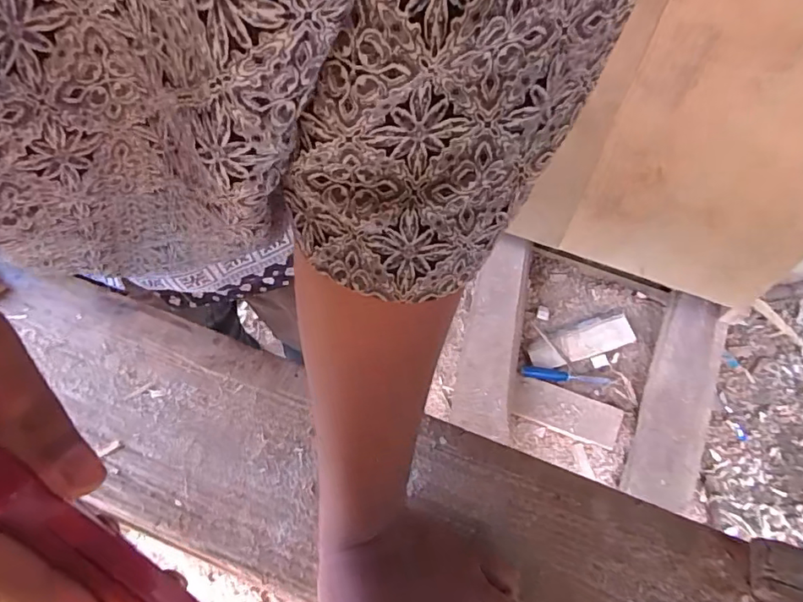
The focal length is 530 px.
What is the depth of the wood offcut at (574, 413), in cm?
113.7
